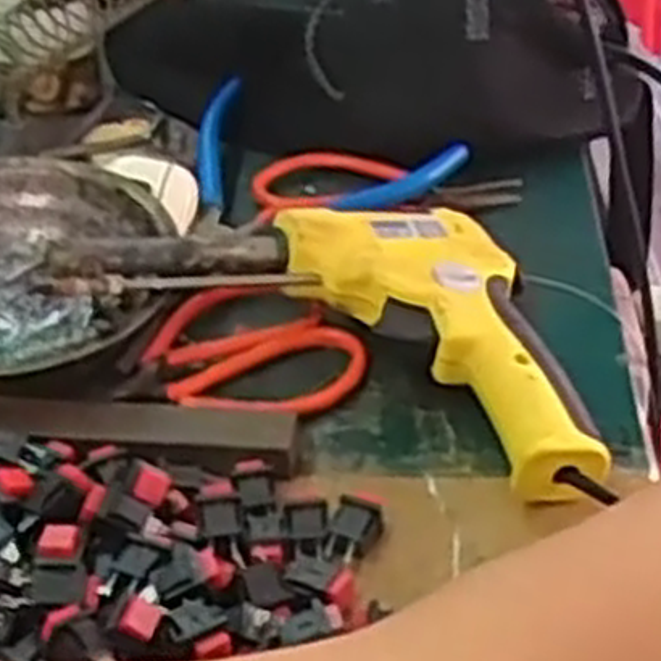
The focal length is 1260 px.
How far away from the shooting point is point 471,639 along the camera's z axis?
0.793 feet

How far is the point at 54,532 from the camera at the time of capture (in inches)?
14.75

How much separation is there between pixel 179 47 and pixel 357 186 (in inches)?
4.77

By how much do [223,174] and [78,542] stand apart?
0.783 ft

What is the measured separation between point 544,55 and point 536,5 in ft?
0.104

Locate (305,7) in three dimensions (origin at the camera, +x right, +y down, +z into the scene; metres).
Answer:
(-0.012, -0.156, 0.620)

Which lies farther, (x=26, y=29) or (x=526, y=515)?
(x=26, y=29)

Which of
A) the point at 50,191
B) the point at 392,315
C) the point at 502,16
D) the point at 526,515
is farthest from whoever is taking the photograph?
the point at 502,16

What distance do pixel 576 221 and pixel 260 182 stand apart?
142 millimetres

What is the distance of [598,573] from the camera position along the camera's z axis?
261 millimetres

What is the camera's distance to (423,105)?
0.575m

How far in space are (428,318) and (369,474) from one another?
0.203 feet

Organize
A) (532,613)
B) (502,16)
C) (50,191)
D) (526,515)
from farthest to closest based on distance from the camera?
(502,16)
(50,191)
(526,515)
(532,613)

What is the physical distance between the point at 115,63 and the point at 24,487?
0.973 feet

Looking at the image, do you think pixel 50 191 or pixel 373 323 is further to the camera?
pixel 50 191

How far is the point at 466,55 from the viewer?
57.6cm

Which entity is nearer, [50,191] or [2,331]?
[2,331]

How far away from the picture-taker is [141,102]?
0.626 m

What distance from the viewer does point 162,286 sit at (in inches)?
17.72

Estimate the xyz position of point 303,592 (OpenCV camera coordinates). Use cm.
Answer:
(-0.8, 7.8, 37.3)

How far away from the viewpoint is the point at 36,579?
36.5 cm

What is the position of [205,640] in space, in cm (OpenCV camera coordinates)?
(-3.4, 8.5, 34.7)

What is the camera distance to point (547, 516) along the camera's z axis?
41.1 cm
